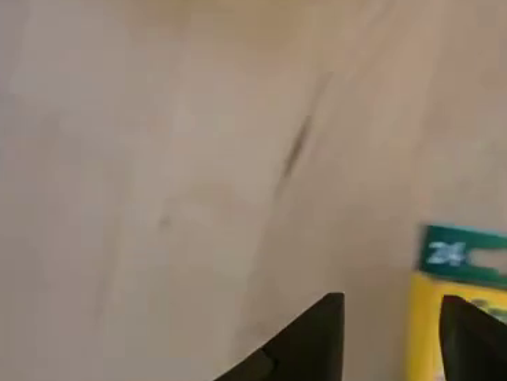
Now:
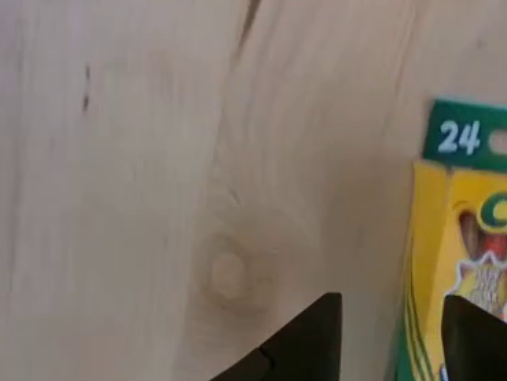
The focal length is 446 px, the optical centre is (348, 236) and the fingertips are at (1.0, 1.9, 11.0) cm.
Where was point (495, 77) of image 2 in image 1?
[474, 209]
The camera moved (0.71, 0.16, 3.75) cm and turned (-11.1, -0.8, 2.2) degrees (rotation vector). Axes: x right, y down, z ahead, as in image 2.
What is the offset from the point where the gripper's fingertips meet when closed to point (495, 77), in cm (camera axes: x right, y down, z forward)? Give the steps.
In image 1: (474, 209)
Lens distortion: small
With the camera's turn undone = (474, 209) rotated by (11.1, 0.8, -2.2) degrees = (482, 115)
Shift in y = 115 − 77 = 38 px
Pixels from centre = 115 − 236 = -121 px
Depth = (focal length × move down − pixels from centre × move ahead) ÷ shift = (446 × 0.16 − (-121) × 3.75) ÷ 38 = (71.36 − (-453.75)) ÷ 38 = 525.11 ÷ 38 = 13.8 cm
Right of the camera = (x − centre x) × depth ÷ focal length = (495 − 348) × 13.8 ÷ 446 = 4.5 cm
Down from the camera = (y − centre y) × depth ÷ focal length = (77 − 236) × 13.8 ÷ 446 = -4.9 cm
From the fingertips = (right, down, depth) − fingertips = (4.5, -4.9, 13.8) − (1.0, 1.9, 11.0) = (3.5, -6.8, 2.8) cm
Is that point where the fingertips would close? no
